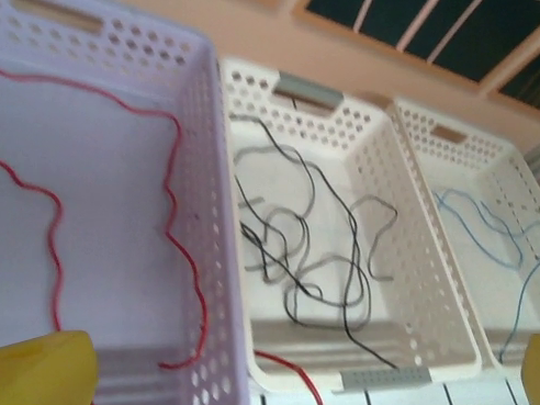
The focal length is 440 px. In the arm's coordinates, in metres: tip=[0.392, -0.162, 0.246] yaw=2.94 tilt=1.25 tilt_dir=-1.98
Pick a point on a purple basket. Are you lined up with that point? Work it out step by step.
Purple basket: at (221, 259)
Going straight down, the gripper lands: below the image
Gap right in the image ≈ 0.029 m
Gap up in the image ≈ 0.125 m
Image right, in the arm's axes = (cos(yaw), sin(yaw)) = (cos(2.94), sin(2.94)) = (-0.980, 0.200)
Image up, in the arm's axes = (-sin(yaw), cos(yaw)) = (-0.200, -0.980)
Move = gap right × image right + gap up × image up = 0.029 × (-0.980, 0.200) + 0.125 × (-0.200, -0.980) = (-0.053, -0.117) m
Goal = tip + move = (0.392, -0.162) + (-0.053, -0.117) = (0.339, -0.279) m
Distance to move = √((-0.053)² + (-0.117)²) = 0.128 m
Lined up (within 0.02 m)? 0.128 ≥ 0.02, so no
